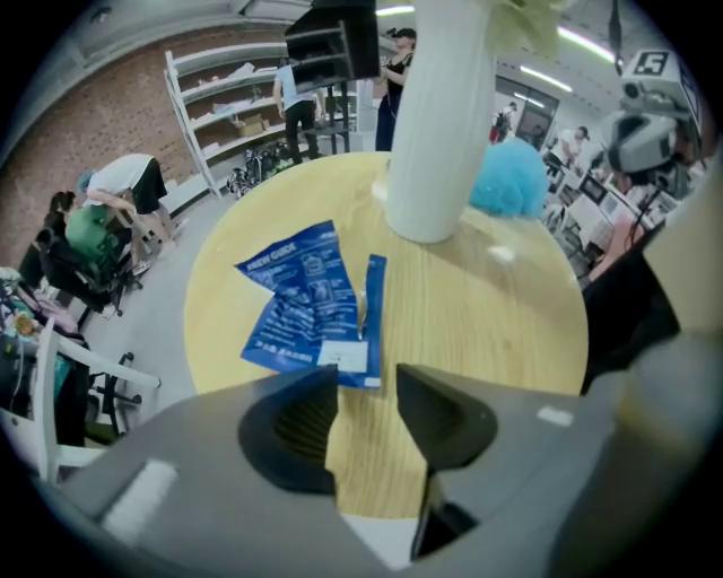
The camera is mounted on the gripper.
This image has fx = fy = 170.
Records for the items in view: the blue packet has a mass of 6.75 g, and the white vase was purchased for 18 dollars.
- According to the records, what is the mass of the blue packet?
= 6.75 g
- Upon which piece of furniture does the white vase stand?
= The round wooden table
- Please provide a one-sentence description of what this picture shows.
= A gripper is positioned over a round wooden table holding a torn blue packet, a white vase and a fluffy light blue object, with several people and shelves in the room behind.
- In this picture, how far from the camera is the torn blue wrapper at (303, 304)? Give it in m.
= 0.133
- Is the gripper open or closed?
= Open
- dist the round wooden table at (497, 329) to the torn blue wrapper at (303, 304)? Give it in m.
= 0.176
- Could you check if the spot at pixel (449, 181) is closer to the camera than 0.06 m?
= no
